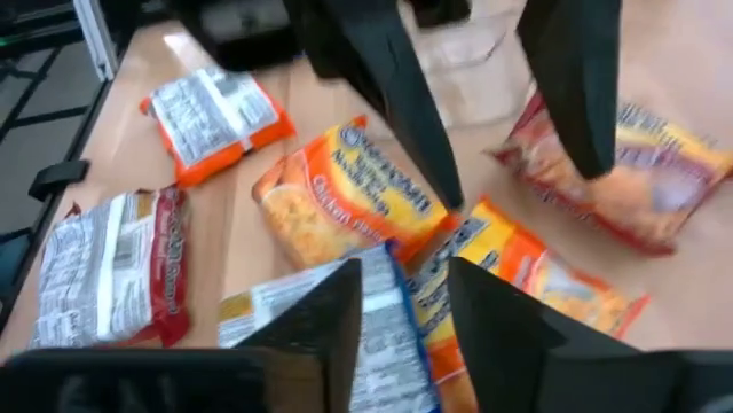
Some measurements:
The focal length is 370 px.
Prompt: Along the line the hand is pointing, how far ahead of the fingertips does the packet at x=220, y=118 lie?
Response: Close to 9.7 in.

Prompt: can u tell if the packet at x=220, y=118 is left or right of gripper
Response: Confirmed: left.

